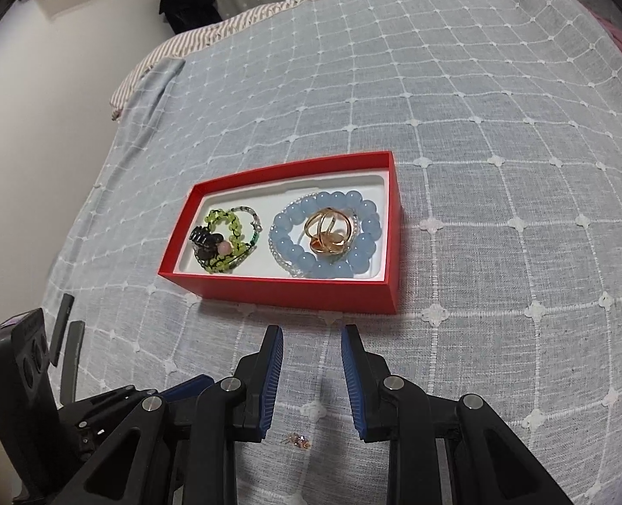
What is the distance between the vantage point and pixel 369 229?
0.155 m

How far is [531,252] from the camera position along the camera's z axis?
0.456 feet

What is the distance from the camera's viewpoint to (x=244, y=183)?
0.215 metres

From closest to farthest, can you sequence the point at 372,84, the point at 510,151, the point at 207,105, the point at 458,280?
the point at 458,280 < the point at 510,151 < the point at 372,84 < the point at 207,105

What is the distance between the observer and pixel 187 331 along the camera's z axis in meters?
0.218

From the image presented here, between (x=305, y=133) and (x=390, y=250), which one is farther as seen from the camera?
(x=305, y=133)

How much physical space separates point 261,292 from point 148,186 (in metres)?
0.415

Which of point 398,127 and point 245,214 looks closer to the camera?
point 245,214

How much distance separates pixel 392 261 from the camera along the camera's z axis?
0.135 meters

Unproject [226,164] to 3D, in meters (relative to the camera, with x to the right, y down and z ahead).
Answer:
(-0.114, -0.121, 0.334)

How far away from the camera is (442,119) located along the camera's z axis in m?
0.237

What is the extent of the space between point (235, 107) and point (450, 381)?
0.544 meters

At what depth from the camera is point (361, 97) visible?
0.310 metres

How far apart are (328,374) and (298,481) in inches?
3.10

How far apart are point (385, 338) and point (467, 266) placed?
0.241 feet

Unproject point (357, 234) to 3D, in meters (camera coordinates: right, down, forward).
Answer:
(0.028, -0.011, 0.159)

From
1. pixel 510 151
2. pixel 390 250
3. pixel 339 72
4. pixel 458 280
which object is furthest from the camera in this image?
pixel 339 72

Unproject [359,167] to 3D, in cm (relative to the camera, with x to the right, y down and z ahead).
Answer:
(3.3, -5.9, 17.4)

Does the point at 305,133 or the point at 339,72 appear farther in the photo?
the point at 339,72

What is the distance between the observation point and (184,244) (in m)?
0.213

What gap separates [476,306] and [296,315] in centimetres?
12.5

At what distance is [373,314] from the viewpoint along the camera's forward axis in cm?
16.8

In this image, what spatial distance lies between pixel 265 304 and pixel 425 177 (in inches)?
6.68
